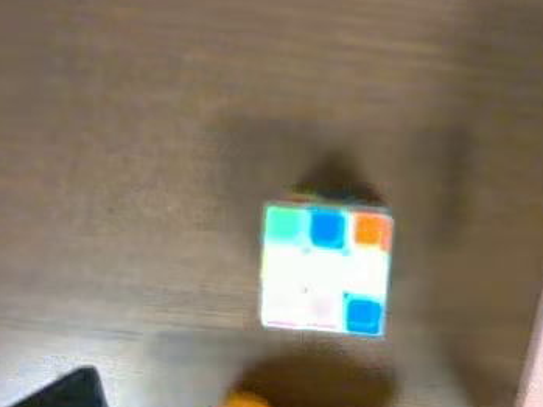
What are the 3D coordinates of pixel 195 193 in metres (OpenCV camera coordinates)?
(-0.041, -0.006, 0.293)

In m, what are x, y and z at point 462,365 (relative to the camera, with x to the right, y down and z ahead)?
(0.109, 0.093, 0.274)

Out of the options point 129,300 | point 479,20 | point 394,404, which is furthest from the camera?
point 129,300

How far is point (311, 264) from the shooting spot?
22.5 cm

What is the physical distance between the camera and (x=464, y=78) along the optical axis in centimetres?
25.7

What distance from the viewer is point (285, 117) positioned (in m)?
0.279

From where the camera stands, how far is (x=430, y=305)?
0.274m

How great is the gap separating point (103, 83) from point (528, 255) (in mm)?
254

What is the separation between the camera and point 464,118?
0.259 m

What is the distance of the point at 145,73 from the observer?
11.48 inches

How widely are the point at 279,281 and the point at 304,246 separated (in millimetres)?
20

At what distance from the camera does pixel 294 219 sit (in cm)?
22.4

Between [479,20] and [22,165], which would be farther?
[22,165]

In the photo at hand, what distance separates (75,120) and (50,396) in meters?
0.243

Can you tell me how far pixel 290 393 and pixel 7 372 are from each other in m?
0.175

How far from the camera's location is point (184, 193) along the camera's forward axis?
0.967 feet

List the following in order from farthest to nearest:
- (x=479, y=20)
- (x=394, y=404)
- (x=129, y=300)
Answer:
(x=129, y=300) → (x=394, y=404) → (x=479, y=20)

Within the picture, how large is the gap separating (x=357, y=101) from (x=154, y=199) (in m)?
0.126

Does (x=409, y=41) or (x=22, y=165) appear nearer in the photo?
(x=409, y=41)

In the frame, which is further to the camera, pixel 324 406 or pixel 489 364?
pixel 324 406

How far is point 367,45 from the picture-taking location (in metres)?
0.266

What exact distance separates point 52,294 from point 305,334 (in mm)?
152

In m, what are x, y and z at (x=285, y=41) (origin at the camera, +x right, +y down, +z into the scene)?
(0.008, -0.087, 0.274)
